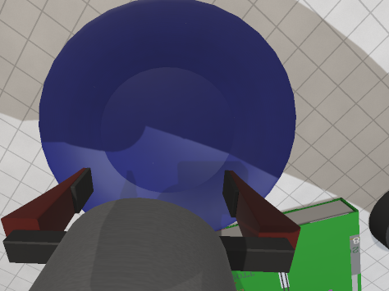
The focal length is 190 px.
What forward distance along the gripper's pointing direction separates the fingertips from the book?
0.051 m
For the gripper to line up with the book, what vertical move in the gripper's own frame is needed?
0.134 m down
Which direction and how far sideways to align the fingertips with the book?
0.154 m to the right
